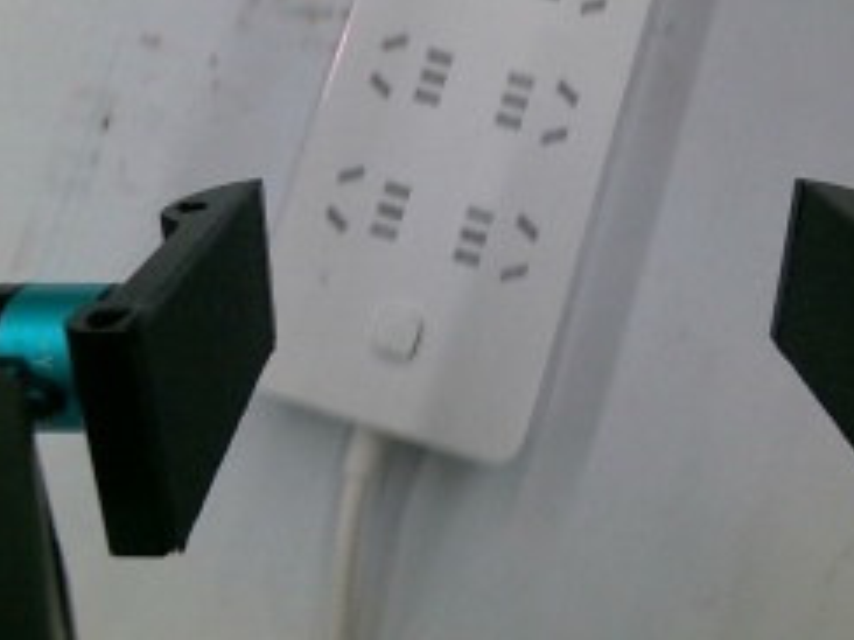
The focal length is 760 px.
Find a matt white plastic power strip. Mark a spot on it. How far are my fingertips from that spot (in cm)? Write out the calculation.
Where the fingertips would meet: pixel (526, 233), depth ≈ 11.2 cm
Matt white plastic power strip: pixel (435, 211), depth ≈ 22.2 cm
Ahead = object depth − fingertip depth = 22.2 − 11.2 = 11.0 cm
Right of the fingertips ≈ -1.7 cm
Down from the fingertips ≈ -0.5 cm
Straight-line distance = √(ahead² + right² + down²) = √(11.0² + (-1.7)² + (-0.5)²) = 11.1 cm
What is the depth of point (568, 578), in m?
0.236
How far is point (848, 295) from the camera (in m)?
0.095
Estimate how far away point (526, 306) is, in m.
0.218
